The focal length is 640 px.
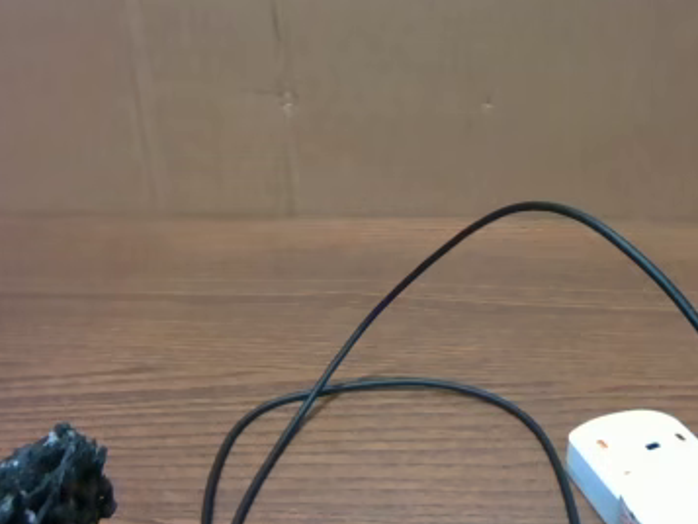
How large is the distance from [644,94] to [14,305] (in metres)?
0.56

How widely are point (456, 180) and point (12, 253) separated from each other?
42.4cm

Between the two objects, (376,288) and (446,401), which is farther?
(376,288)

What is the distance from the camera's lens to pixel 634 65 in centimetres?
53.2

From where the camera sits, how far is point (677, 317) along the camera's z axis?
0.44m

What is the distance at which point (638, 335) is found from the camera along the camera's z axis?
0.43 meters

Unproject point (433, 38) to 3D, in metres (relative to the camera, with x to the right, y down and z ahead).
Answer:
(0.077, -0.202, 0.558)

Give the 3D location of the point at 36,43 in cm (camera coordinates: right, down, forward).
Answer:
(-30.0, -21.2, 63.8)

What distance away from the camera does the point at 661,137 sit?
55.4cm

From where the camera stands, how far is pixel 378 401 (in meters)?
0.39

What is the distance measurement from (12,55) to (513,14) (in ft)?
1.59

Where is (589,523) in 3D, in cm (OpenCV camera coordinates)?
(11.7, 12.6, 30.0)

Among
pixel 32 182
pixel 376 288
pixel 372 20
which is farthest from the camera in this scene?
pixel 32 182

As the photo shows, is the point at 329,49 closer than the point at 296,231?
Yes

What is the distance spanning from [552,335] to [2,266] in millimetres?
483

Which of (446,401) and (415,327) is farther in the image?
(415,327)

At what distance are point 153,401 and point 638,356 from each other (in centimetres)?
31.4

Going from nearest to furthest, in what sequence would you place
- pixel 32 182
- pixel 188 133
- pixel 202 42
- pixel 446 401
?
pixel 446 401
pixel 202 42
pixel 188 133
pixel 32 182

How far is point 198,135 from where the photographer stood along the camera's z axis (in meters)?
0.65

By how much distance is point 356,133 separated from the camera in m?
0.61

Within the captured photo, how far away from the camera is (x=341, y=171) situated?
63.3 centimetres

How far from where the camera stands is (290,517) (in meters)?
0.32

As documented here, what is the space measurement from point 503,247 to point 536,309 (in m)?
0.11
